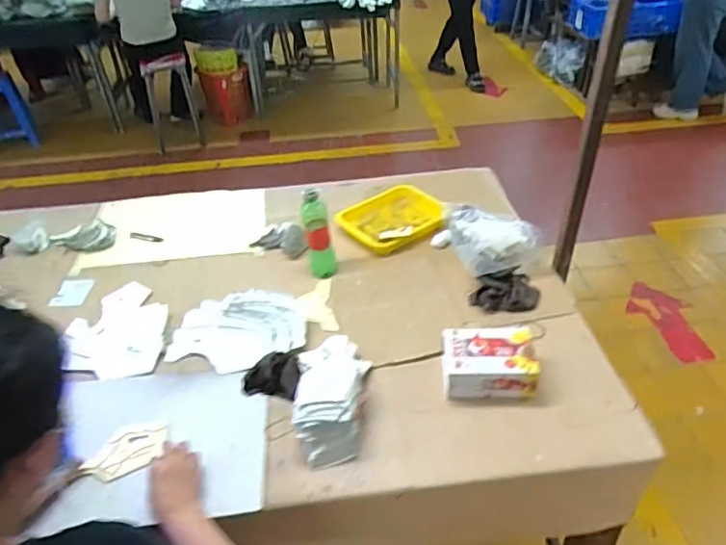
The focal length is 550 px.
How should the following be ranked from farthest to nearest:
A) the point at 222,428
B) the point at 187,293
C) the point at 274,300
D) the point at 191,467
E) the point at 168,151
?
the point at 168,151 > the point at 187,293 > the point at 274,300 > the point at 222,428 > the point at 191,467

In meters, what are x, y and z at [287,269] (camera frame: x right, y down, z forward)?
(-0.167, -0.007, 1.217)

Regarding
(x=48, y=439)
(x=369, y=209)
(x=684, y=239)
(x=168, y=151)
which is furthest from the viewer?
(x=168, y=151)

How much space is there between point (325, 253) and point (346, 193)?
24.6cm

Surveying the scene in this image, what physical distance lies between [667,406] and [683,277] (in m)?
0.577

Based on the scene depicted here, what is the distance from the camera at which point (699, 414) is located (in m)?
1.694

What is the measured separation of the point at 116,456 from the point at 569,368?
76.9 centimetres

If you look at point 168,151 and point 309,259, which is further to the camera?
point 168,151

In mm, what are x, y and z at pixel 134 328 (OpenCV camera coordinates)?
(-427, 105, 1032)

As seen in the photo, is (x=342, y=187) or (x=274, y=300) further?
(x=342, y=187)

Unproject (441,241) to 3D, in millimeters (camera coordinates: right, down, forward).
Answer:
(177, -70, 1244)

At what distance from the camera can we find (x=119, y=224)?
129.6 centimetres

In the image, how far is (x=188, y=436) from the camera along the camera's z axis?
0.878m

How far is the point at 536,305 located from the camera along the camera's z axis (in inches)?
43.15

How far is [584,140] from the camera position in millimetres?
1014

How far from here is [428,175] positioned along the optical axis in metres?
1.426

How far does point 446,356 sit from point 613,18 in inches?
24.07

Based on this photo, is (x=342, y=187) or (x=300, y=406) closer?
(x=300, y=406)

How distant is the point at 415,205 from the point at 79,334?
797 millimetres

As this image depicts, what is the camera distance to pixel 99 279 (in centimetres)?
112.0

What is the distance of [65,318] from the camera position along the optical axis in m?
1.067

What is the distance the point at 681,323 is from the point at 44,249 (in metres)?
1.944

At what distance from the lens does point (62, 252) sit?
3.967 feet
